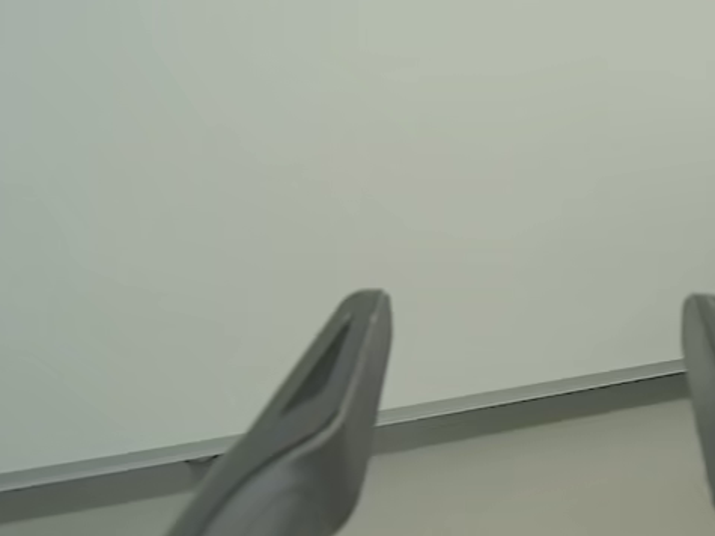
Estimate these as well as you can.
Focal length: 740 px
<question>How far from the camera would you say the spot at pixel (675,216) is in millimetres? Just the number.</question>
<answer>703</answer>
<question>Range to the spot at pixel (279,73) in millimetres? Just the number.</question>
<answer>592</answer>
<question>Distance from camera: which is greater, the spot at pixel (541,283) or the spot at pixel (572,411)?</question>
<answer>spot at pixel (572,411)</answer>
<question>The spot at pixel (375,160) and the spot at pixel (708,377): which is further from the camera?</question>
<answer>spot at pixel (375,160)</answer>
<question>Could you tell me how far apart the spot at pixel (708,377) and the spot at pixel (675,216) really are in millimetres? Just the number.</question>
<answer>682</answer>
